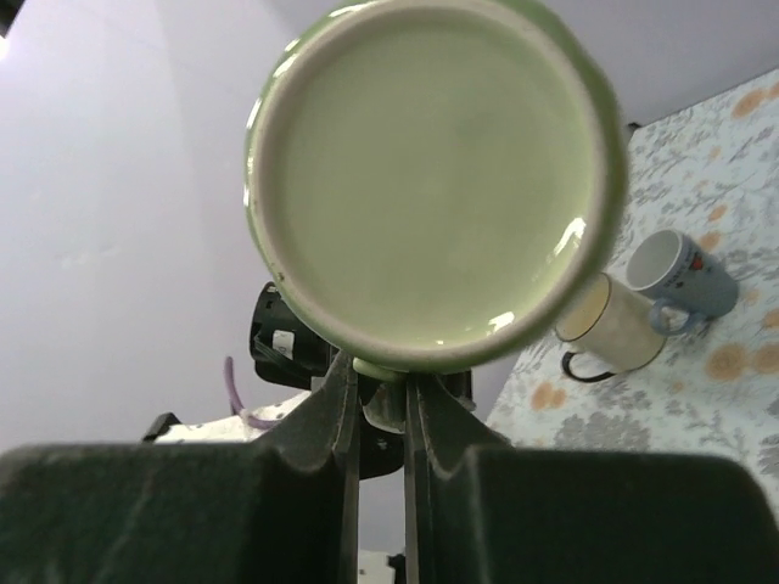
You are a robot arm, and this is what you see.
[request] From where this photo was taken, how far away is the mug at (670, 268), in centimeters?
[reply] 43 cm
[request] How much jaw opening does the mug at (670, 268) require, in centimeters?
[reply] 7 cm
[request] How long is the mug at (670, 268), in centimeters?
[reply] 9 cm
